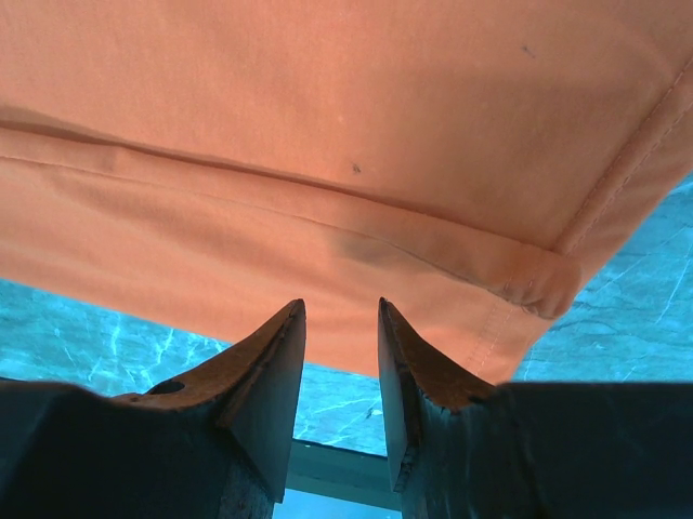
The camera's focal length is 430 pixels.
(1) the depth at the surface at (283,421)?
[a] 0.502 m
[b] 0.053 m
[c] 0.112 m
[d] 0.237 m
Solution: c
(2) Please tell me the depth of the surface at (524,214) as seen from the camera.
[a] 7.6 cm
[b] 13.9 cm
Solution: b
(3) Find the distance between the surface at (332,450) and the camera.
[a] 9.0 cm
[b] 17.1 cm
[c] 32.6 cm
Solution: c
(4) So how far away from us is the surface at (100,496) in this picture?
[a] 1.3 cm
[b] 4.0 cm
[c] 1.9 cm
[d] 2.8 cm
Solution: b
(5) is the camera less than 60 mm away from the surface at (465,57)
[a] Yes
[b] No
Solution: b
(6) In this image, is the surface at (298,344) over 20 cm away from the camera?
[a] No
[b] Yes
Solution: a
